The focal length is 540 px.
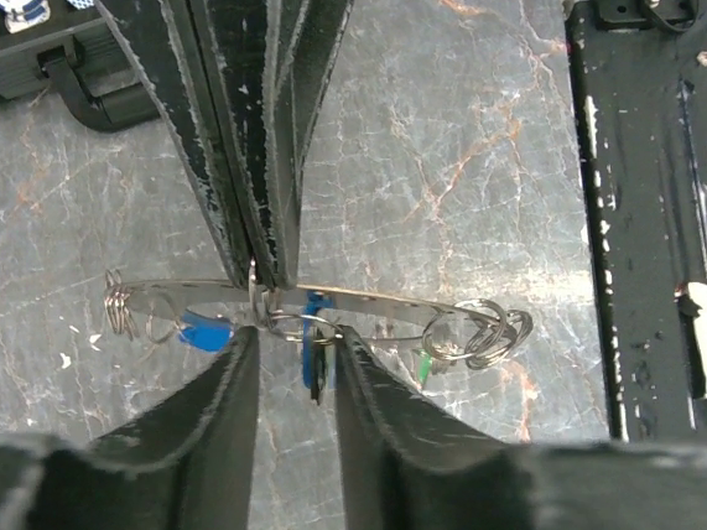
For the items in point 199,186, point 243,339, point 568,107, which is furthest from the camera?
point 568,107

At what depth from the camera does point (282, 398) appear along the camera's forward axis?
0.340m

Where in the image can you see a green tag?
[421,367]

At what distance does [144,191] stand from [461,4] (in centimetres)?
27.4

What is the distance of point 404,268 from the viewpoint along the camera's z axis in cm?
35.9

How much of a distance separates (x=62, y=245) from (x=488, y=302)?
0.301m

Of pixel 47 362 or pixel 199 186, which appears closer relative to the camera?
pixel 199 186

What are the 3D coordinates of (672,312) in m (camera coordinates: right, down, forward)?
(0.194, 0.029, 0.346)

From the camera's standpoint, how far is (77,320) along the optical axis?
14.05 inches

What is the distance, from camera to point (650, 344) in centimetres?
34.2

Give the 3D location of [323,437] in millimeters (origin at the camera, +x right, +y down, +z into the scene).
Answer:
(-19, 108, 333)

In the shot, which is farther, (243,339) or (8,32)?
(8,32)

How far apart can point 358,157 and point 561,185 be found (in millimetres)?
137

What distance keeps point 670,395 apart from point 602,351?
0.043 m

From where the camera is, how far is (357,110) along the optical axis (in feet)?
1.283

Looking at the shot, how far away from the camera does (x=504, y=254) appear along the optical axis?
1.181 ft

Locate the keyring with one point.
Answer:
(388,306)

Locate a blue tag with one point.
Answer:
(202, 333)

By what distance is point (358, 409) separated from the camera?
9.3cm

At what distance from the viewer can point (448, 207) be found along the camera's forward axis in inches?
14.54
